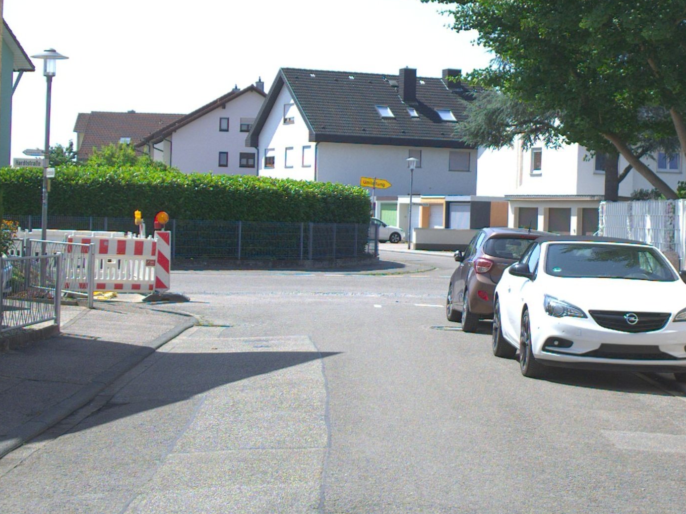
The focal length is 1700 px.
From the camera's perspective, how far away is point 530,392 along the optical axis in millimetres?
15403

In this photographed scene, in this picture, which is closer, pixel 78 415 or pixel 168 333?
pixel 78 415

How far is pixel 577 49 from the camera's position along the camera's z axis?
28.5 metres

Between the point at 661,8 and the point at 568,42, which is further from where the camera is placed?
the point at 568,42

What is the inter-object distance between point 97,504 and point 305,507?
1.25 meters

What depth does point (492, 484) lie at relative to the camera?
32.1 feet

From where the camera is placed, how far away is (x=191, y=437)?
39.3ft

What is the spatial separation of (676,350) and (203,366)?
500 cm

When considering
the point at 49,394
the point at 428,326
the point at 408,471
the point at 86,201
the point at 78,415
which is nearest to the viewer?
the point at 408,471

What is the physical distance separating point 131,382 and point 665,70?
1350 centimetres

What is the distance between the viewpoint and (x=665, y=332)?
16.4 m

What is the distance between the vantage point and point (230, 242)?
46598 mm

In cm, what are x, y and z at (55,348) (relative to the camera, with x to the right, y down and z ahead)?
(-313, 99, 1858)

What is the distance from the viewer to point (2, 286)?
19269 mm

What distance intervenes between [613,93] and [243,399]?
14.7m

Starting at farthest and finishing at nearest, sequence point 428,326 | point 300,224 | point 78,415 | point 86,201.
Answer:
1. point 300,224
2. point 86,201
3. point 428,326
4. point 78,415

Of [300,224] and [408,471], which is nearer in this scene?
[408,471]

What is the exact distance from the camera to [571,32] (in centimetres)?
2677

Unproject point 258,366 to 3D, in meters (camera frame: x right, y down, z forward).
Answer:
(-0.88, 1.13, 17.72)

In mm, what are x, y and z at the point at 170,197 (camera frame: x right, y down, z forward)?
(-4575, -1588, 45150)

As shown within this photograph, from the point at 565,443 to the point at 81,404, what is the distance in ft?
14.2

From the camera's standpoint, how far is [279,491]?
9.52 metres

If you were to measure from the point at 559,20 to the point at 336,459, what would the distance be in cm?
1651
